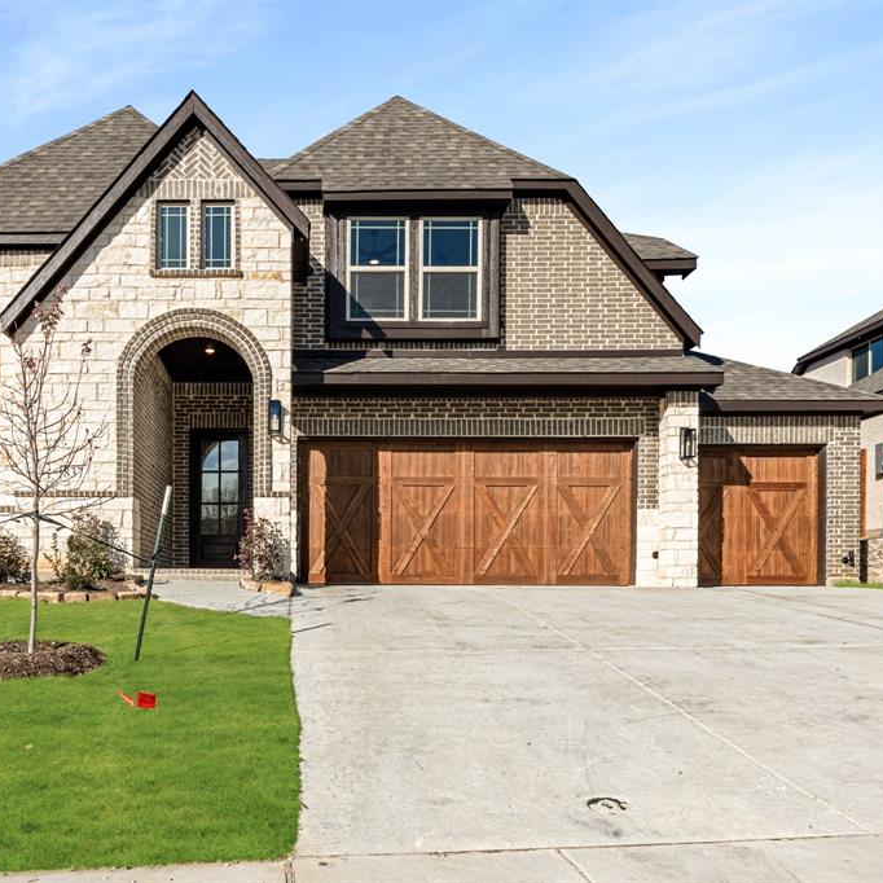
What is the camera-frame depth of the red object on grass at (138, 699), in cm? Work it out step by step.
Edge pixels: (118, 695), (157, 701)
True size across the view ≈ 33.7 cm
Size in the image = √((157 - 118)² + (701 - 695)²) = 39 px
Focal length ≈ 860 px
Depth = focal length × true size / size in the image = 860 × 33.7 / 39 = 743.1 cm
